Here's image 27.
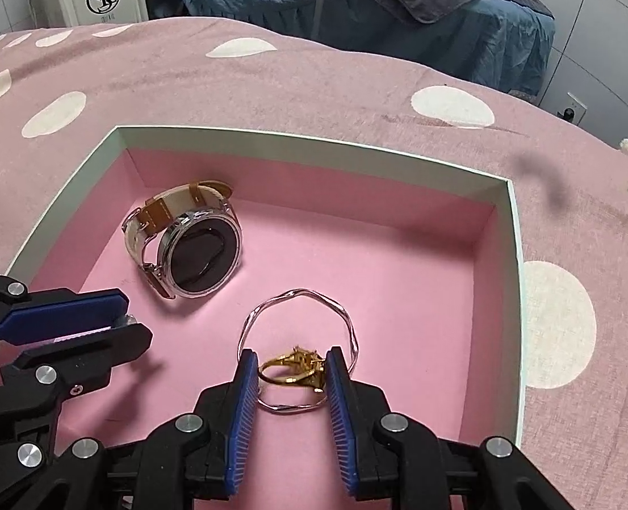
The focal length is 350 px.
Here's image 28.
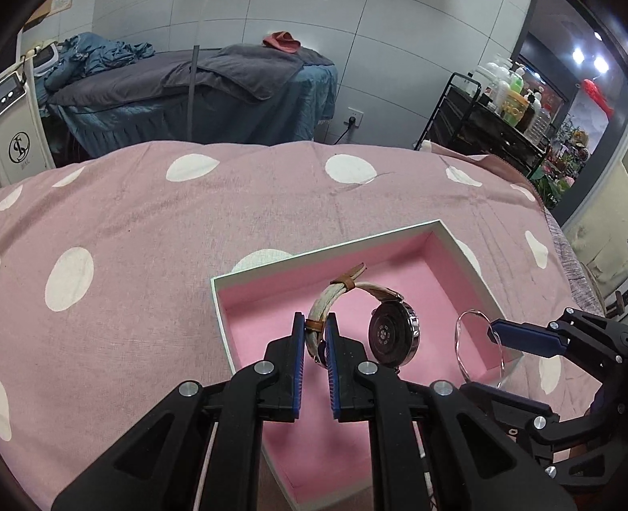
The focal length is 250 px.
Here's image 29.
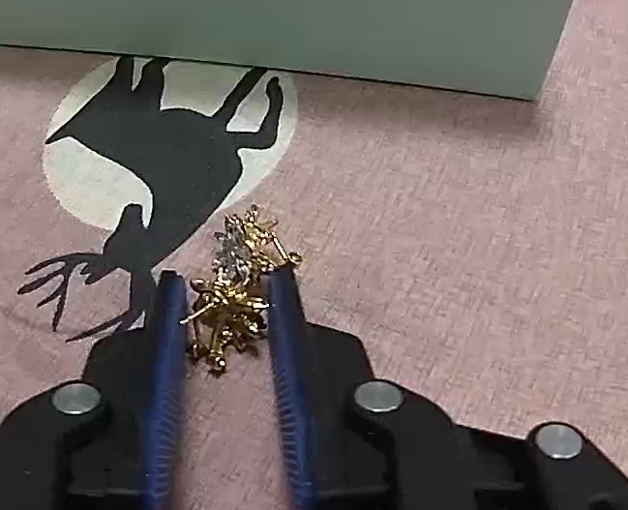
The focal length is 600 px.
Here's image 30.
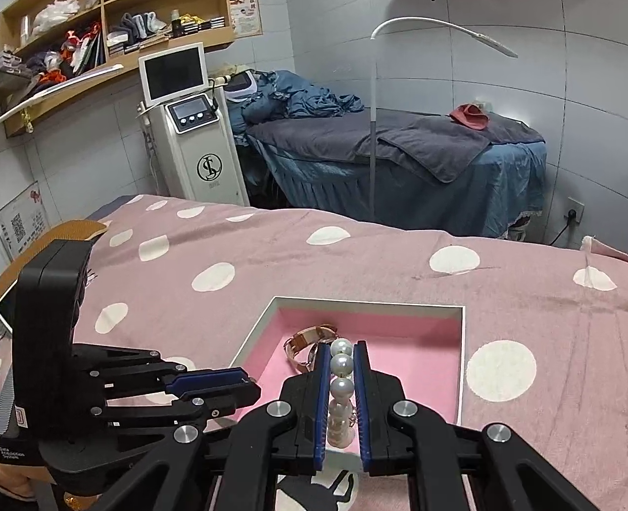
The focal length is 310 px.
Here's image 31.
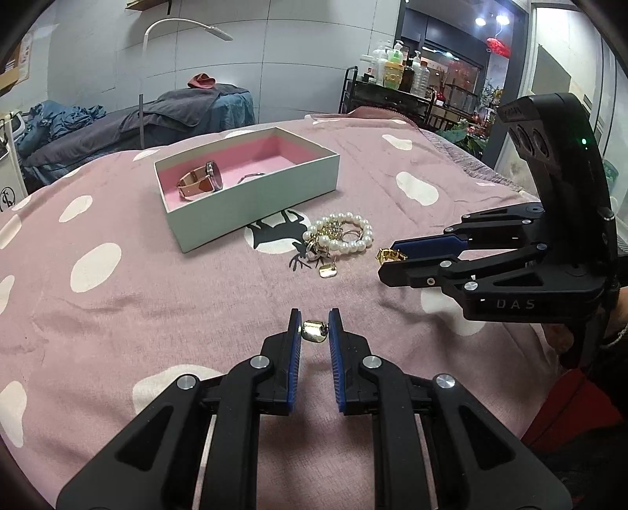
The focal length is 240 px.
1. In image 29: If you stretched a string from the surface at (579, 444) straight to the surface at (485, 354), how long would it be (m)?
Estimated: 0.05 metres.
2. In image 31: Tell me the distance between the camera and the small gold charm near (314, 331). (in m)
It's roughly 0.11 metres from the lens.
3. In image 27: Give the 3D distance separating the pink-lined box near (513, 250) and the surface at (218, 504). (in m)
My estimate is 0.14 metres.
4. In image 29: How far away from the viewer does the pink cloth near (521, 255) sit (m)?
It's about 0.13 metres away.
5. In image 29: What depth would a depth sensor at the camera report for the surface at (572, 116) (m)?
Close to 0.15 metres.
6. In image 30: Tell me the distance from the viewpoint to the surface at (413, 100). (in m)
It's about 1.49 metres away.
